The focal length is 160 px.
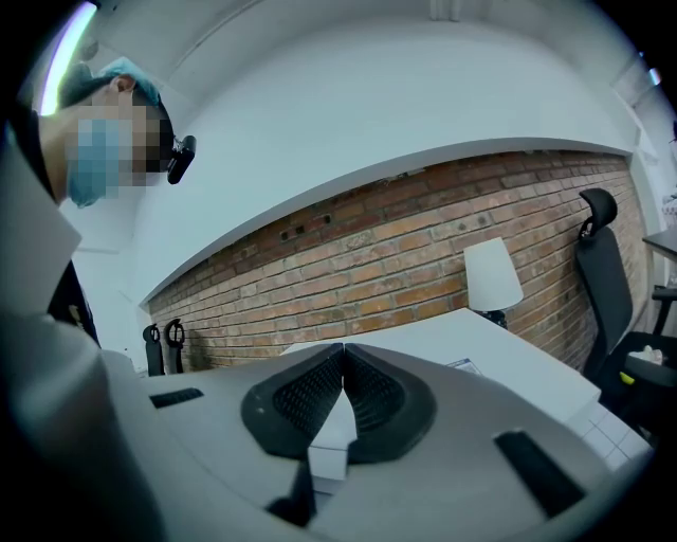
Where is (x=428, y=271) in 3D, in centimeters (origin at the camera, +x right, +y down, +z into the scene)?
(29.3, 1.2, 48.9)

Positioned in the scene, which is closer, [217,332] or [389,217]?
[389,217]

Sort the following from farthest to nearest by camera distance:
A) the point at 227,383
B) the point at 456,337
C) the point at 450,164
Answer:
the point at 450,164 > the point at 456,337 > the point at 227,383

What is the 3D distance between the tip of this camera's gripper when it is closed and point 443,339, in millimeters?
208

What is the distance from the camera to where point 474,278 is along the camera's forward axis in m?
0.355

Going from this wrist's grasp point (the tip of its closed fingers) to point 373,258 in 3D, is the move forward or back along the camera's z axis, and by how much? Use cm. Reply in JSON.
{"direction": "forward", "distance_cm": 43.2}

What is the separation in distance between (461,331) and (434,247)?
1.130 feet

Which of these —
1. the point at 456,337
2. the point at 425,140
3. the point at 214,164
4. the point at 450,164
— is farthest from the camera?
the point at 214,164

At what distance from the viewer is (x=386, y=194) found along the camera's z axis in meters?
0.526

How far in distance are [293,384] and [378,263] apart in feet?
1.651

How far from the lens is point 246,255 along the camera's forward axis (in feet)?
2.272

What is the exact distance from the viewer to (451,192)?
46.4cm

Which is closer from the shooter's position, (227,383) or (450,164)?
(227,383)

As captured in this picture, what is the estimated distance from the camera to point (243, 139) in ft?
1.711

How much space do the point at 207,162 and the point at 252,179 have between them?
0.426m

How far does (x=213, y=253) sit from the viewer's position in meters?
0.685

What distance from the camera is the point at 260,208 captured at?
49.5cm

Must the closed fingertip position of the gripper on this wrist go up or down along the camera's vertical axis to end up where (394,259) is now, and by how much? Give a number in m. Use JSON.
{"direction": "up", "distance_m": 0.080}

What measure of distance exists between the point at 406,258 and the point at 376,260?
10.4 cm

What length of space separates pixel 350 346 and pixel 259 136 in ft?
2.575

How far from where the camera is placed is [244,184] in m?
0.513

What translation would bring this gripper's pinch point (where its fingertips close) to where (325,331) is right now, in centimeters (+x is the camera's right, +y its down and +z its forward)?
(-5.0, 19.1, 47.7)

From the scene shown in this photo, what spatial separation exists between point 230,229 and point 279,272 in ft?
0.865

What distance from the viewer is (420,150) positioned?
364mm

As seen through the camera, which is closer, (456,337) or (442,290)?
(456,337)

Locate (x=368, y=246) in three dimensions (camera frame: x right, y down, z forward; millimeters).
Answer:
(99, -76, 546)

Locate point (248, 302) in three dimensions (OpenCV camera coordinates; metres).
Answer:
(-0.440, 0.164, 0.692)
